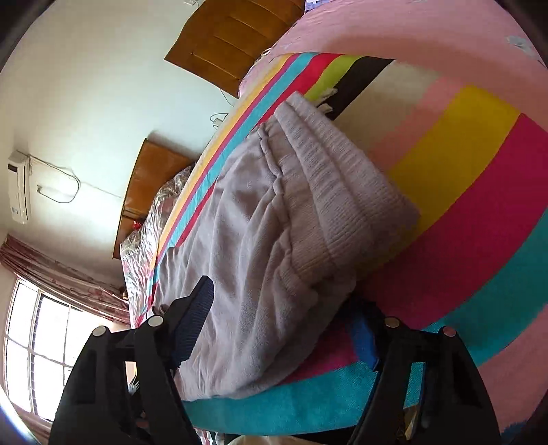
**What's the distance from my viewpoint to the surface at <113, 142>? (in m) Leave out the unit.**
1.239

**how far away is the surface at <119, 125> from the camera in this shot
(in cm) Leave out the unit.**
117.7

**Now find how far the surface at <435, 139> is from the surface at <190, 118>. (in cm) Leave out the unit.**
167.2

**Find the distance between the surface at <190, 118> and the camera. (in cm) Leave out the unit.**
136.8

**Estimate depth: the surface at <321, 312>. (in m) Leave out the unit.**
0.097

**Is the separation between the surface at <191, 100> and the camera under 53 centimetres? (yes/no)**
no

